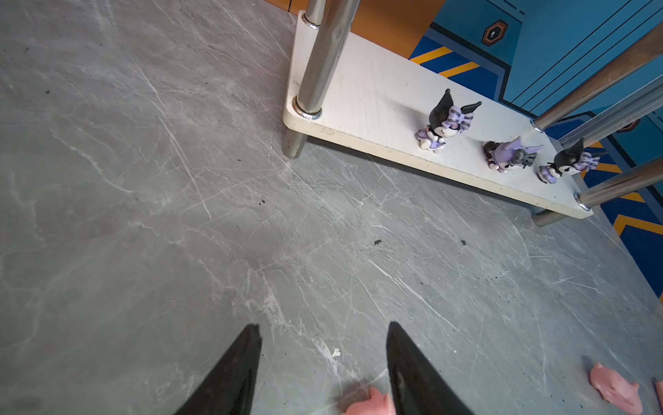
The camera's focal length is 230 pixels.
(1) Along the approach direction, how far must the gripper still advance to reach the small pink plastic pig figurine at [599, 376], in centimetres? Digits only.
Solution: 10.2
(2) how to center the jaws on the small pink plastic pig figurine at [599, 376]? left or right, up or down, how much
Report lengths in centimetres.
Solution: right by 34.6, down by 22.2
